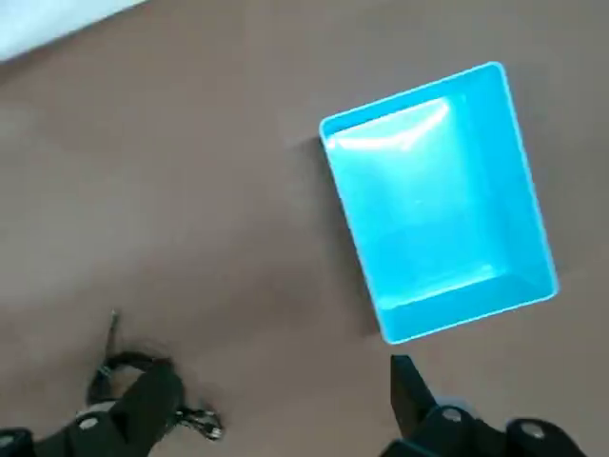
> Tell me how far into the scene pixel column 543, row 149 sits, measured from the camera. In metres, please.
0.561
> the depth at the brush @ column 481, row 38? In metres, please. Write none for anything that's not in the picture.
none
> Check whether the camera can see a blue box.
Yes.
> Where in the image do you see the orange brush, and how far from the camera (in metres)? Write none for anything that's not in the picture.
none
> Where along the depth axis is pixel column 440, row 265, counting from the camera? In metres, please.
0.589
